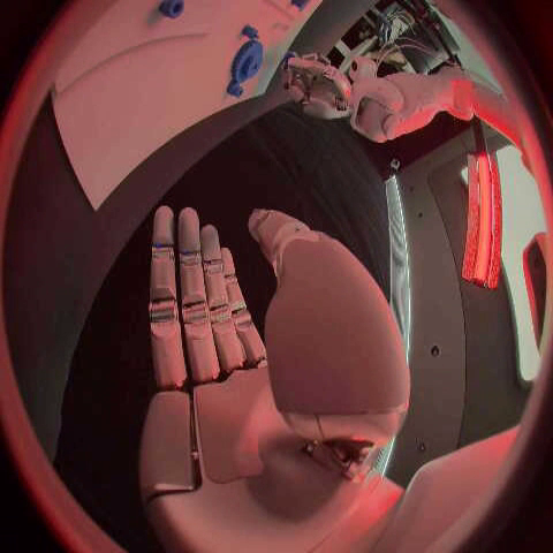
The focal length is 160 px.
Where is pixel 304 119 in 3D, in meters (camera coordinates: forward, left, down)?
(1.142, -0.299, -1.171)

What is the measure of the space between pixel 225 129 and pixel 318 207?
763 millimetres

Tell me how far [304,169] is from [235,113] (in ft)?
2.60

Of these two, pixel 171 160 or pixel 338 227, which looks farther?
pixel 338 227

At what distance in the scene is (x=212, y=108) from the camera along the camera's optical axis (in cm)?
17.9

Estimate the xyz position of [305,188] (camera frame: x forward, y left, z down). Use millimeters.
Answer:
(890, -207, -438)

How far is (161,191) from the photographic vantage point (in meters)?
0.21

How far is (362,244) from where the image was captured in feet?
3.72

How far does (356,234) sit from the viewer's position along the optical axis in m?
1.12

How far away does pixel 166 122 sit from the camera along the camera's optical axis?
0.401ft

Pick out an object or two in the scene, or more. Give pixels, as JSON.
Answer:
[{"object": "board", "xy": [150, 104]}]

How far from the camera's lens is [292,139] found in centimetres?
94.2

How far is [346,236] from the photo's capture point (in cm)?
102.6

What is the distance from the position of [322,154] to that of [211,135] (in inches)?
46.62

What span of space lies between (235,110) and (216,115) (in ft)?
0.22

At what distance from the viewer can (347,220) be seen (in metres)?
1.08
